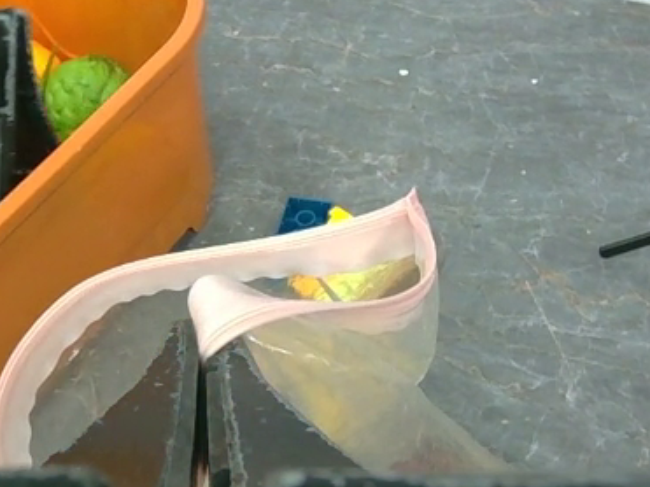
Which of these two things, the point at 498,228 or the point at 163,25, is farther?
the point at 498,228

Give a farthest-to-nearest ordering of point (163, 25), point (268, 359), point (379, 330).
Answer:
1. point (163, 25)
2. point (379, 330)
3. point (268, 359)

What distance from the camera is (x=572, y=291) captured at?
484mm

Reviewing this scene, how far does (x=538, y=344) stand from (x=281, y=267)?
317mm

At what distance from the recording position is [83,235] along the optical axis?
391mm

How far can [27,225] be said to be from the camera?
34.3 centimetres

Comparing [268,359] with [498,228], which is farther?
[498,228]

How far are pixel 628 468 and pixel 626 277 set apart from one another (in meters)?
0.12

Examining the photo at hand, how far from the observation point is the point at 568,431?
0.43 m

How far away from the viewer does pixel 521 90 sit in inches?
23.57

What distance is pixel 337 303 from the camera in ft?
0.47

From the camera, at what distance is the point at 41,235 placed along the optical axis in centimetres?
35.7

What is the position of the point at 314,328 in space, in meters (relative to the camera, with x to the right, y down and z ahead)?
(-0.002, 0.015, 0.137)

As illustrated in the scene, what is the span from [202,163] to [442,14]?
0.29m

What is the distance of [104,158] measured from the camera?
37.5 centimetres

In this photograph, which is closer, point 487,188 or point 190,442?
point 190,442

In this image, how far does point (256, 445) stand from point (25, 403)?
0.14m

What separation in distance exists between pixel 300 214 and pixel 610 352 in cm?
20.1

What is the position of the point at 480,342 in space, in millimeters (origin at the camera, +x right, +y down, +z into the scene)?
(90, 59, 464)

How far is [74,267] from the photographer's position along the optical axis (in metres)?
0.40

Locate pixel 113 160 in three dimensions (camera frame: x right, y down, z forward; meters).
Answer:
(-0.111, -0.043, 0.384)

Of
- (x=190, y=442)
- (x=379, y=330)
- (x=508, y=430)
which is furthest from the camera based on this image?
(x=508, y=430)

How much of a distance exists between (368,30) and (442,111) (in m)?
0.12
